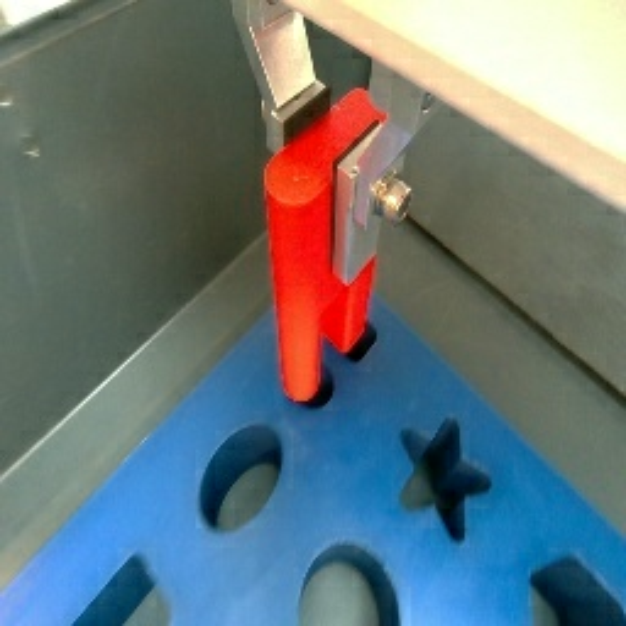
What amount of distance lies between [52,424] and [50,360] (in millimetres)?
35

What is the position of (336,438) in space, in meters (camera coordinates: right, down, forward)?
(0.015, 0.048, 0.192)

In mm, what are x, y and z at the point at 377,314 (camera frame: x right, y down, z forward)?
(42, 1, 225)

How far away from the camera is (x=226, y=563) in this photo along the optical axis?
167 mm

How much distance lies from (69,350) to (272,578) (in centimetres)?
16.4

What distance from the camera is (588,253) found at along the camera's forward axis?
0.838 feet

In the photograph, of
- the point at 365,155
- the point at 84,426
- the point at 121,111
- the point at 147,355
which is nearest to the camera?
the point at 365,155

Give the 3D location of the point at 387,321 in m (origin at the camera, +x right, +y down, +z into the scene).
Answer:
(0.048, 0.004, 0.223)

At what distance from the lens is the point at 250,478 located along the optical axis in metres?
0.230

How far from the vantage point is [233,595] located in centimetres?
16.1

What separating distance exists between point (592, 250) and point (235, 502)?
26.2 cm

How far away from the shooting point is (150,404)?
9.84 inches

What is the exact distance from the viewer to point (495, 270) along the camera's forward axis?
0.288 metres

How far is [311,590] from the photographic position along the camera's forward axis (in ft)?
0.661

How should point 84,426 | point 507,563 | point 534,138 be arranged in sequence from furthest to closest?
point 84,426 → point 507,563 → point 534,138

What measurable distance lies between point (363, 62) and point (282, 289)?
0.795ft

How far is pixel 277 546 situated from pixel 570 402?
21.5 centimetres

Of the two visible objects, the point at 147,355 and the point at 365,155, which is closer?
the point at 365,155

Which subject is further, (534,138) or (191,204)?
(191,204)

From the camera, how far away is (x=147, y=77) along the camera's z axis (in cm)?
21.4

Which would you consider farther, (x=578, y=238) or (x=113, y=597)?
(x=578, y=238)

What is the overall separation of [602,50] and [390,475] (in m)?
0.154

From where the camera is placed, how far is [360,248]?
139 millimetres
